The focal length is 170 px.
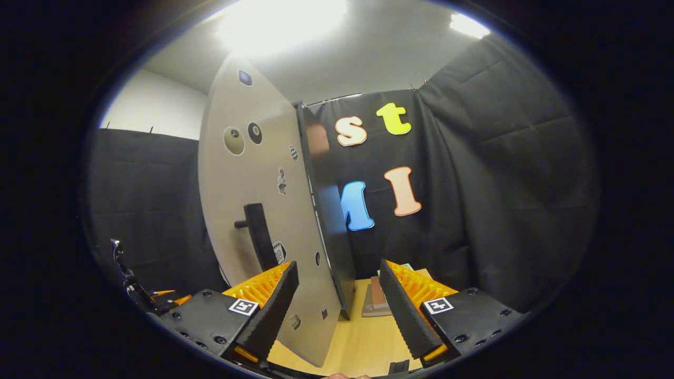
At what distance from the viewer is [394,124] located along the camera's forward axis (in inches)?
37.26

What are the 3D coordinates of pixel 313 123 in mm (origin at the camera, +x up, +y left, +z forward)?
(296, 91, 575)

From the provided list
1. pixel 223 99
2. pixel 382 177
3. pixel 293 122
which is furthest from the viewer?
pixel 382 177

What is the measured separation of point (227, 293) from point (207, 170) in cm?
15.2

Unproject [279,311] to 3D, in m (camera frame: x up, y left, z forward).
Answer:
(-0.089, 0.039, 0.081)

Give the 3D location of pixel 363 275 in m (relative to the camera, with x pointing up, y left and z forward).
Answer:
(-0.558, -0.153, 0.900)

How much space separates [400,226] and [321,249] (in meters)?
0.596

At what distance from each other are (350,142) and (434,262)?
3.161 ft

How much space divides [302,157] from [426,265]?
3.120 feet

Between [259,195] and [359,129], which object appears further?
[359,129]

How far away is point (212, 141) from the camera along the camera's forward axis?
0.531 ft

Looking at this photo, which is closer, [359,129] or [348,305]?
[348,305]

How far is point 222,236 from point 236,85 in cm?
28.2

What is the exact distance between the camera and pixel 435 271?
0.797 metres

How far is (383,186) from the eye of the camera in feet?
3.050

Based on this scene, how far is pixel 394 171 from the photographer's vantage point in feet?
3.042

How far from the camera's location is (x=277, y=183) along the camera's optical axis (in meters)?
0.315

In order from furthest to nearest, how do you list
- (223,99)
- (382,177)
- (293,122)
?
(382,177), (293,122), (223,99)

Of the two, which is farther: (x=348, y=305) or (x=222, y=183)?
(x=348, y=305)

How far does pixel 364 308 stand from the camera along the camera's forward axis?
0.510 meters

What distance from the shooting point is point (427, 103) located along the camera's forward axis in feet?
2.818

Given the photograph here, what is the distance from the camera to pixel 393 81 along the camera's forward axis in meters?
0.979

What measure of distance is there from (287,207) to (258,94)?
286mm
